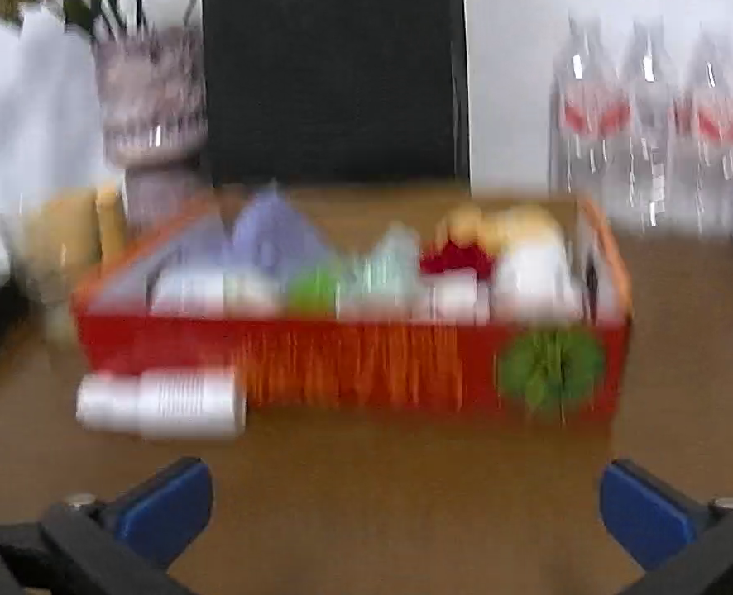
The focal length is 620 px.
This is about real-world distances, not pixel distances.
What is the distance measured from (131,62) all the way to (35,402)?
0.37m

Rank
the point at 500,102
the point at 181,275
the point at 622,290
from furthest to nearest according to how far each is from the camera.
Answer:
the point at 500,102
the point at 181,275
the point at 622,290

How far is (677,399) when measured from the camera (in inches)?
12.90

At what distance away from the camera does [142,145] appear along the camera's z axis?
61.0 cm

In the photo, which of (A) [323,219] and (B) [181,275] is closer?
(B) [181,275]

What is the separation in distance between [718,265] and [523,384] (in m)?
0.32

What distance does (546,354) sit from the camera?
0.29 meters

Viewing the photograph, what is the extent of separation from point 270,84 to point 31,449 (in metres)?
0.39

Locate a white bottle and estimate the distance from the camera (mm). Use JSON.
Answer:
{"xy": [165, 401], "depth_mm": 330}

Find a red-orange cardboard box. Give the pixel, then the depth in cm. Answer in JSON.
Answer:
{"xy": [358, 360], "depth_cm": 31.9}

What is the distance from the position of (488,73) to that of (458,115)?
109 mm

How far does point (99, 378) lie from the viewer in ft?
1.22

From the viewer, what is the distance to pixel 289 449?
1.052 feet

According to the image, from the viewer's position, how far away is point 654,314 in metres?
0.43

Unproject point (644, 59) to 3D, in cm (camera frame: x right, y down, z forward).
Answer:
(27.1, -24.0, 53.3)

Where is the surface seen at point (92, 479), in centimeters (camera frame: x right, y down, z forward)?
(-15.1, 9.8, 30.3)

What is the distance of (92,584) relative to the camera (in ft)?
0.22

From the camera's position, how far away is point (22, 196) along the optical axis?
83.9cm

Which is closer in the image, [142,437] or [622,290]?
[622,290]
